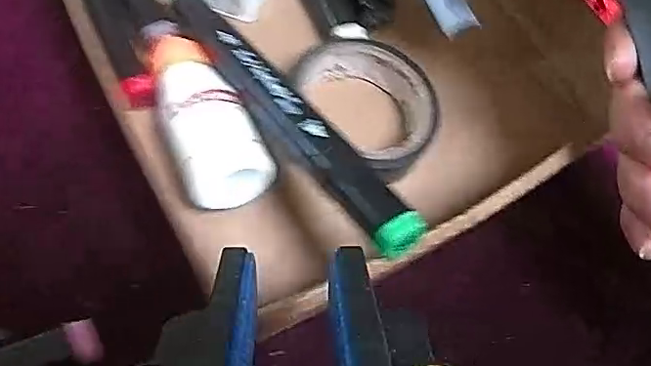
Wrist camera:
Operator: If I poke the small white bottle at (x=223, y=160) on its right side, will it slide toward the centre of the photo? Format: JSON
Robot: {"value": "no"}
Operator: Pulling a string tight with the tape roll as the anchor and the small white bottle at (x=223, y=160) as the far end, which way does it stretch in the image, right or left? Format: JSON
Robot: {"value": "left"}
